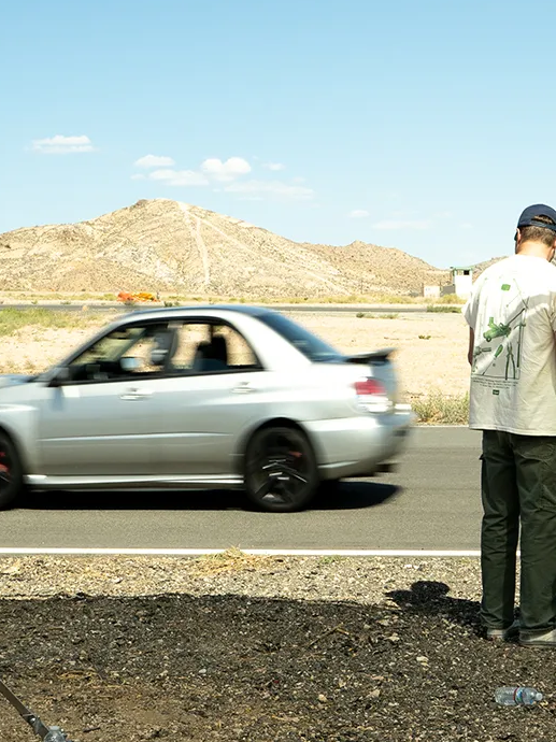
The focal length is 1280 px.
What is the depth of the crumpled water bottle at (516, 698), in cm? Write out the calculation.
Opposite edges: (493, 697), (544, 697)
Real size ~ 20.1 cm
Size in pixels = 544 - 493 = 51 px
Depth = focal length * real size / size in pixels = 1280 * 20.1 / 51 = 504.5 cm
